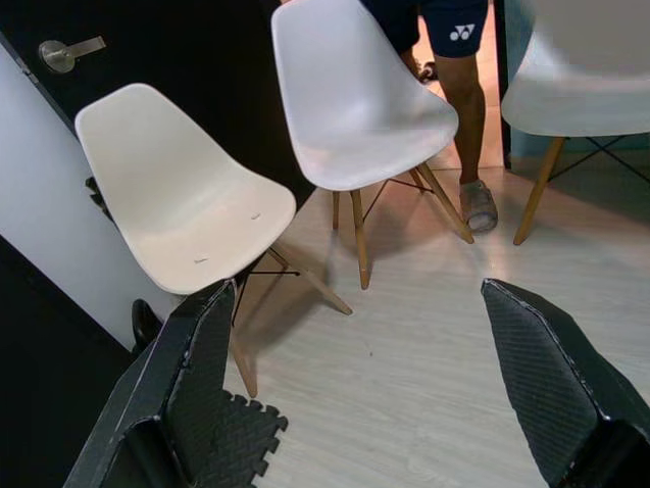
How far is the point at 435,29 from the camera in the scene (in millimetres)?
993

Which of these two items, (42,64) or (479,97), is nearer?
(42,64)

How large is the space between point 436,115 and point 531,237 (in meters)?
0.437

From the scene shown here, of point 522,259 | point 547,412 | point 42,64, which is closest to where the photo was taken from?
point 547,412

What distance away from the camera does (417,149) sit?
0.963 metres

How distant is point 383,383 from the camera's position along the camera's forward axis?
0.973 metres

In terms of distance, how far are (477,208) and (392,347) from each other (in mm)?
497

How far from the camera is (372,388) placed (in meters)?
0.974

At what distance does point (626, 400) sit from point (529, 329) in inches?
0.87

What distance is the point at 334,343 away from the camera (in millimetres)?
1100

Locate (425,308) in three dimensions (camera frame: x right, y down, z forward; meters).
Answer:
(0.261, 0.168, 1.084)

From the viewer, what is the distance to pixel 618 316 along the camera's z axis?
35.36 inches

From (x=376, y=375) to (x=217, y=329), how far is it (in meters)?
0.958

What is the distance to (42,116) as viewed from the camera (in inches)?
36.50

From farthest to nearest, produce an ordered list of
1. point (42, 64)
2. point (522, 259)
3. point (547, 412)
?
point (522, 259), point (42, 64), point (547, 412)

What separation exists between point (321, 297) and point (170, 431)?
1.169 meters

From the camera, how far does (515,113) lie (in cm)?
90.2

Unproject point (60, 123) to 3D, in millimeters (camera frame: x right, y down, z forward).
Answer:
(-611, -280, 961)

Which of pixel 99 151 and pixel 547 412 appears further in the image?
pixel 99 151

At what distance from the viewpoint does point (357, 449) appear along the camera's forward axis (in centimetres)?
88.9

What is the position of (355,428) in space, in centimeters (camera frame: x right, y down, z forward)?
(6.8, 40.6, 92.2)

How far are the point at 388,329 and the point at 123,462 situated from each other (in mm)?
1048

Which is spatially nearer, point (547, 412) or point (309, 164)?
point (547, 412)
